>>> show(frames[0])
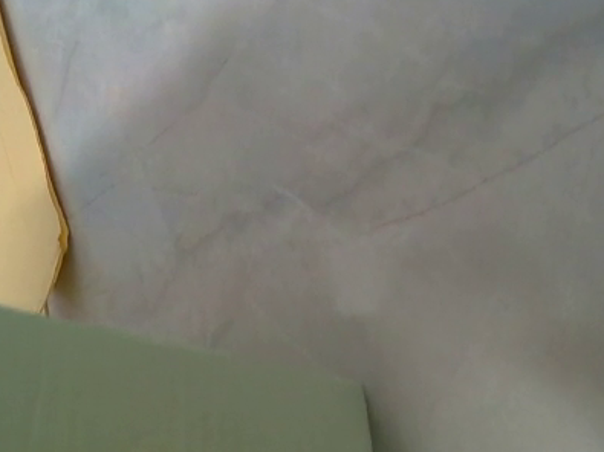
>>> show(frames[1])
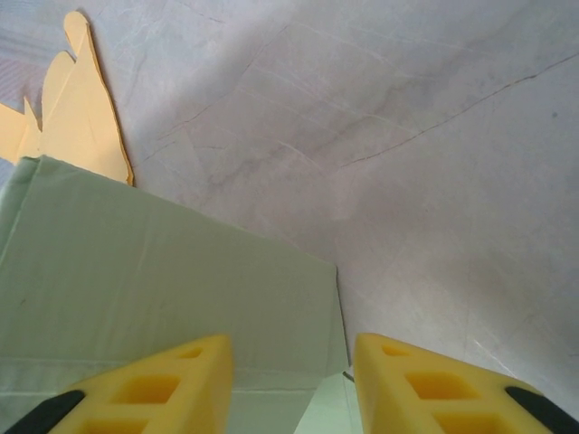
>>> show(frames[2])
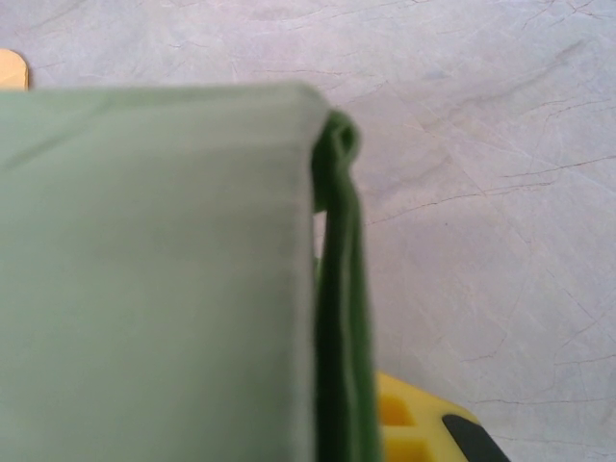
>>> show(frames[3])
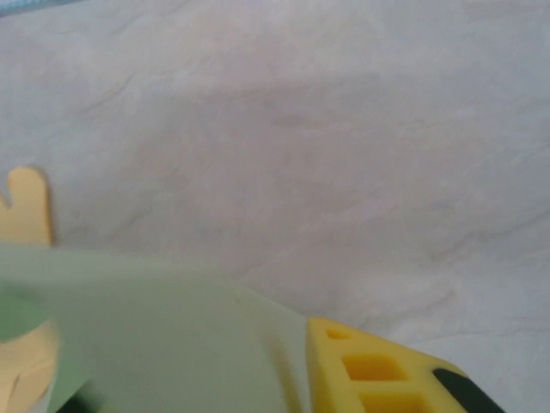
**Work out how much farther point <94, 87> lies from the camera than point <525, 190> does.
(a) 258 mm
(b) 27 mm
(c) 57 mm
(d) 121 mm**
d

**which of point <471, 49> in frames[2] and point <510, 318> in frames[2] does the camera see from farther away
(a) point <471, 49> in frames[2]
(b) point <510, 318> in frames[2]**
a

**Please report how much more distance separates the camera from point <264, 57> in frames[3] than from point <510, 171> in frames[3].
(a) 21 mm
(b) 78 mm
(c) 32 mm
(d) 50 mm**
b

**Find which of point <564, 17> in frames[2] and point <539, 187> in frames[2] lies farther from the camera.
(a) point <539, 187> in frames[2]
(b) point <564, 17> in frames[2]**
b

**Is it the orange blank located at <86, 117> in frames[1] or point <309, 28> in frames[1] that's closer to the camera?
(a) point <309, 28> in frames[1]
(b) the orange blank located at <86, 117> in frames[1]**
a

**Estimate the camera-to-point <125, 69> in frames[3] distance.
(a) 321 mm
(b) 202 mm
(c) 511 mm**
a

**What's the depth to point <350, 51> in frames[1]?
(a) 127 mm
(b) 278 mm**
a

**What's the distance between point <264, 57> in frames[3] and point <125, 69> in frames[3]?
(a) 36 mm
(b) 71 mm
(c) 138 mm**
c

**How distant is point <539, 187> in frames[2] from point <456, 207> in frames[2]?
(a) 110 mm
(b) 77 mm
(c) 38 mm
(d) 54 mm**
c

